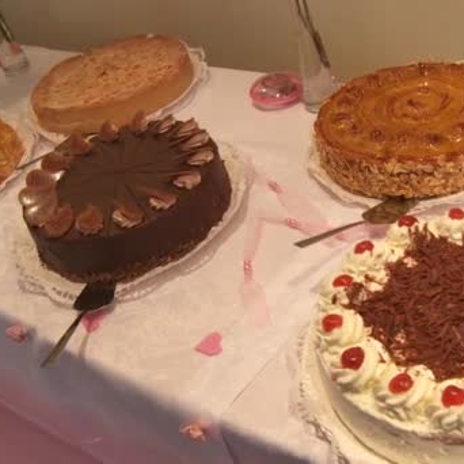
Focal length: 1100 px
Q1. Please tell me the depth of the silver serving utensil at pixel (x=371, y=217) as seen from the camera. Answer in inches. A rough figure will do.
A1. Maybe 50in.

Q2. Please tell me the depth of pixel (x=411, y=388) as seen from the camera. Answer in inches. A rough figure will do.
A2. Maybe 38in.

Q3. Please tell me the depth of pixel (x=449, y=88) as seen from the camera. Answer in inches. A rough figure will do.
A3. Maybe 53in.

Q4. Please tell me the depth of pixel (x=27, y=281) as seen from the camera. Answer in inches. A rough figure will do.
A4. Maybe 52in.

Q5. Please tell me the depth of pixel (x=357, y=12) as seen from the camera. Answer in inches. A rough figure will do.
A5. Maybe 64in.

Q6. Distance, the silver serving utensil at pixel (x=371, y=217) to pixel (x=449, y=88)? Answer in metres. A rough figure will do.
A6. Straight line: 0.21m.

